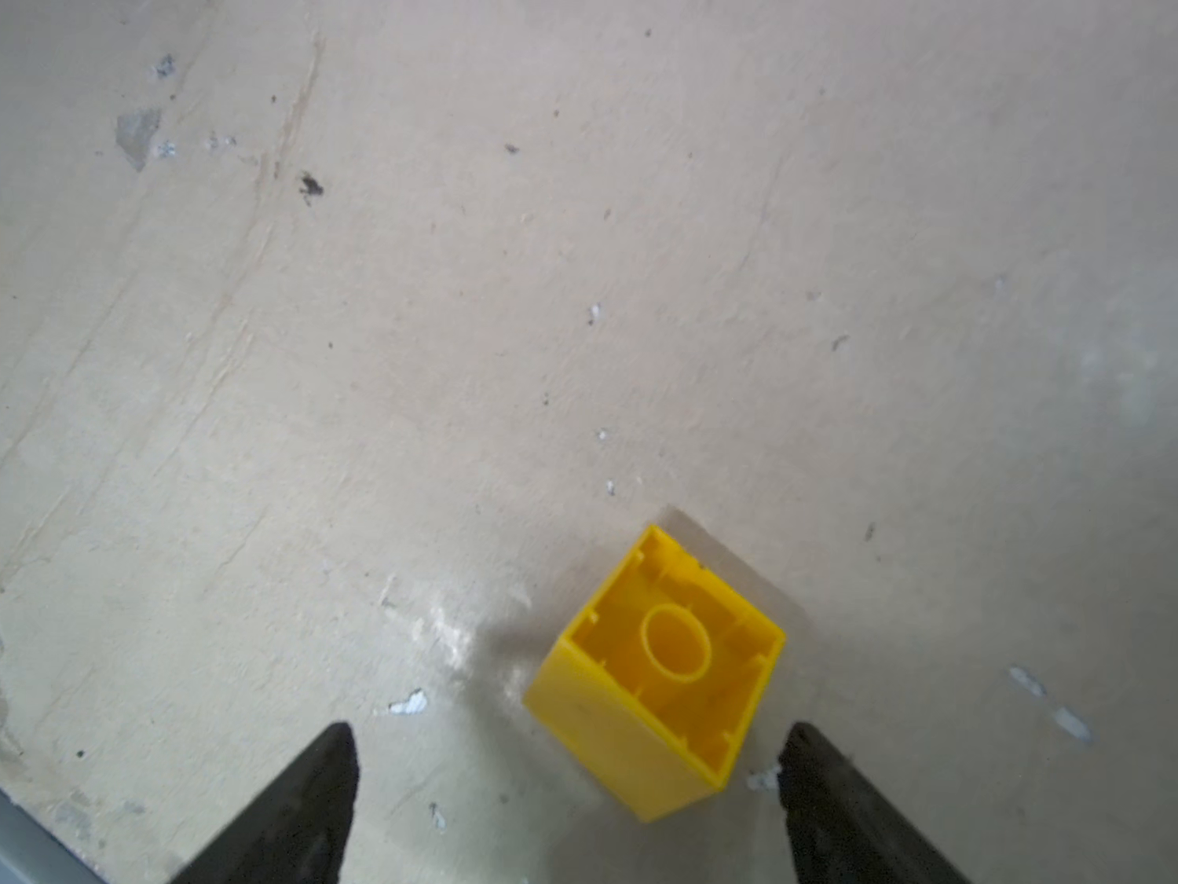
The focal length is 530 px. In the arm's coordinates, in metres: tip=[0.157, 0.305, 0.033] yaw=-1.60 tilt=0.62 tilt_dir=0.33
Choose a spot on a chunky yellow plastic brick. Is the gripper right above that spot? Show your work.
Chunky yellow plastic brick: pixel (656, 678)
Going straight down, the gripper lands at: (569, 761)
Offset right in the image ≈ 0.017 m
Offset up in the image ≈ 0.016 m
Image right, in the arm's axes = (cos(yaw), sin(yaw)) = (cos(-1.60), sin(-1.60)) = (-0.029, -1.000)
Image up, in the arm's axes = (-sin(yaw), cos(yaw)) = (1.000, -0.029)
Move = offset right · image right + offset up · image up = 0.017 · (-0.029, -1.000) + 0.016 · (1.000, -0.029) = (0.016, -0.017) m
New position = tip + move = (0.157, 0.305) + (0.016, -0.017) = (0.173, 0.288) m
Length of the move = √(0.016² + (-0.017)²) = 0.023 m
Lined up (within 0.02 m)? 0.023 ≥ 0.02, so no
